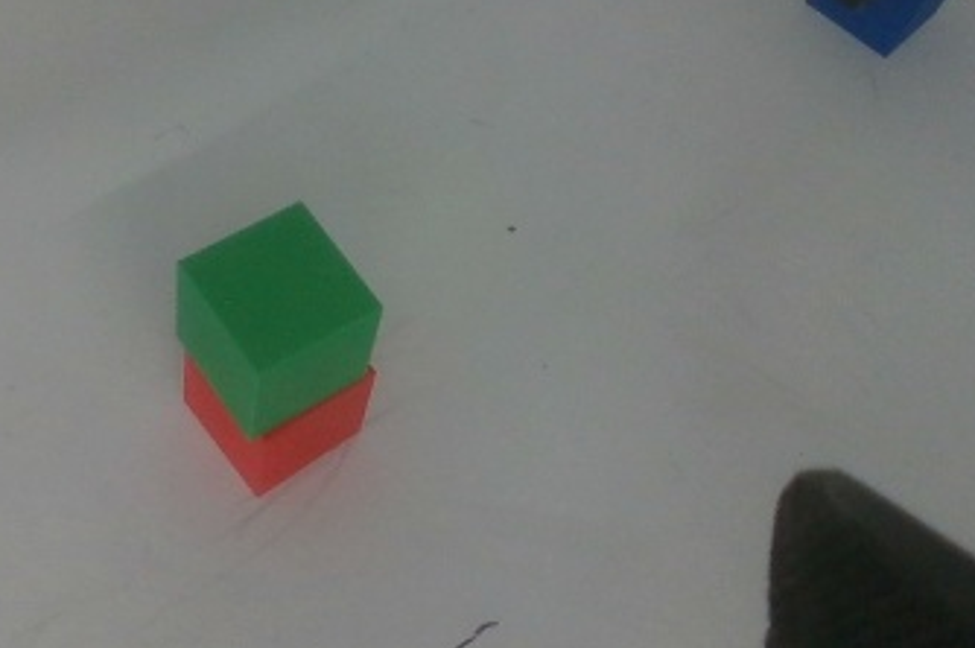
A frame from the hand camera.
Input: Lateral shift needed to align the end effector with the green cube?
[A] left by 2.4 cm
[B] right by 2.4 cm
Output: A
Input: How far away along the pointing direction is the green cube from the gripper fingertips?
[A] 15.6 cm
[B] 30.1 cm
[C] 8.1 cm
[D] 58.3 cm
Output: B
